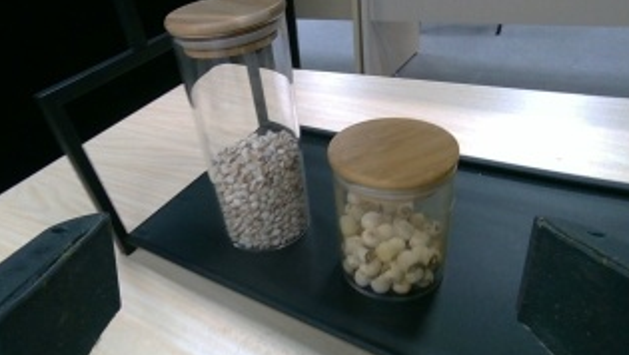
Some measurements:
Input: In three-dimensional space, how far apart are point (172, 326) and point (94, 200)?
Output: 119 mm
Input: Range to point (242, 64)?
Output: 273 mm
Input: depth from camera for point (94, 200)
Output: 328 mm
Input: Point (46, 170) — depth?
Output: 509 mm
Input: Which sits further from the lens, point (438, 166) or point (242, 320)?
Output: point (242, 320)
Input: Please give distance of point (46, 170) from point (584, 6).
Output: 1788 mm
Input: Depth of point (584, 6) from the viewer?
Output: 1631 mm
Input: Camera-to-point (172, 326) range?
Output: 296 mm
